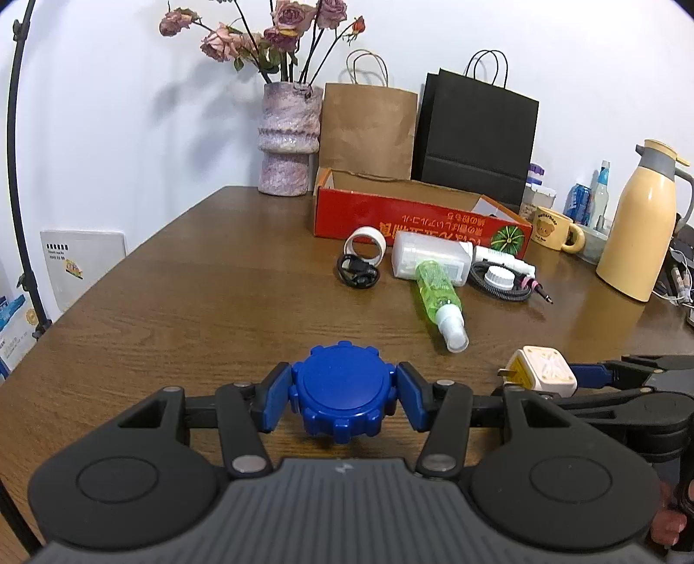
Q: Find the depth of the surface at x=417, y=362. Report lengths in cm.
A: 23.9 cm
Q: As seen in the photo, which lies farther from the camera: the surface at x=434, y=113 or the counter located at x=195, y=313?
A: the surface at x=434, y=113
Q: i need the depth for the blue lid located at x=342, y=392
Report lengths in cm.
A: 13.4 cm
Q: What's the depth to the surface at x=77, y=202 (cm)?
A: 72.0 cm
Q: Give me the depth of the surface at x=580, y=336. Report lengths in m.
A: 0.300 m
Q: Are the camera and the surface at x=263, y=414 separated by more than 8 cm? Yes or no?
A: yes
